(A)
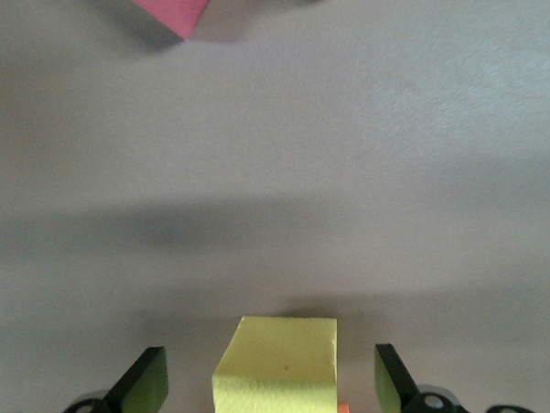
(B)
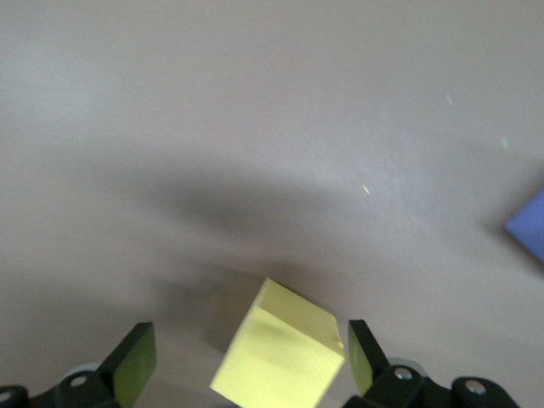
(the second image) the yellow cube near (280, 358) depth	19.7 centimeters
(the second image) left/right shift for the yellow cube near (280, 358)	1.5 centimeters to the right
